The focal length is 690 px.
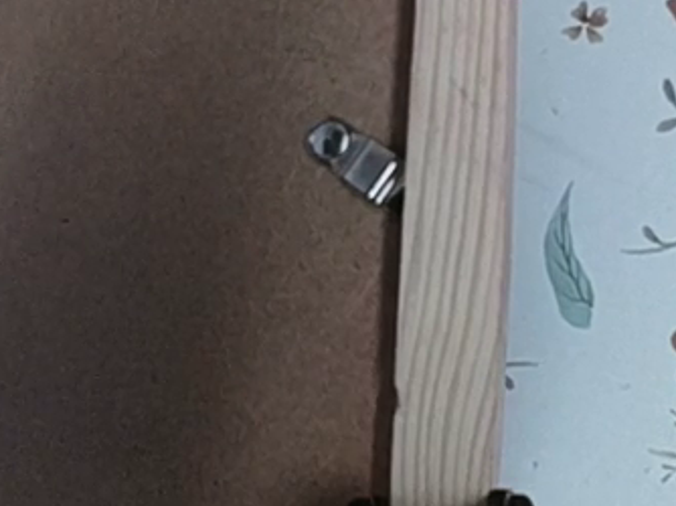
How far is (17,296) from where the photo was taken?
0.13m

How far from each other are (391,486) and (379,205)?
0.139ft

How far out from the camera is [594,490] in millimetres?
145

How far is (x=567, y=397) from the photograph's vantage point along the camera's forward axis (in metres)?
0.15

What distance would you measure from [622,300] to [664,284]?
0.035ft

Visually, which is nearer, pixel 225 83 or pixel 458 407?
pixel 458 407

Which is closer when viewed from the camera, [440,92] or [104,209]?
[440,92]

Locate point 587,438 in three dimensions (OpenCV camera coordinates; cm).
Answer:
(5.5, 4.3, 14.6)

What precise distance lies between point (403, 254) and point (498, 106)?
0.082 feet

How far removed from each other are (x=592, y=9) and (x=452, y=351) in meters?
0.10

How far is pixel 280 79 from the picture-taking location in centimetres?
11.2

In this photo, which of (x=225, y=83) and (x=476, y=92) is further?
(x=225, y=83)

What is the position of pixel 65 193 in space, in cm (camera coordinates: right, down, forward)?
(-5.2, -1.0, 12.4)

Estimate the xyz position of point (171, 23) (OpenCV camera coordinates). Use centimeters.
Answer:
(-3.1, -4.1, 11.9)

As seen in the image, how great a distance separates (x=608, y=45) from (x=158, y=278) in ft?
0.37

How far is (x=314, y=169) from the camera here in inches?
4.31

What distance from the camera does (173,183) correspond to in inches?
4.59

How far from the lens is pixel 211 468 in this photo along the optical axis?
0.371 feet

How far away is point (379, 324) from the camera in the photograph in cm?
10.6

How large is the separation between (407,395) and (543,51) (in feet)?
0.31

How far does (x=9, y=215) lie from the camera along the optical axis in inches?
5.07
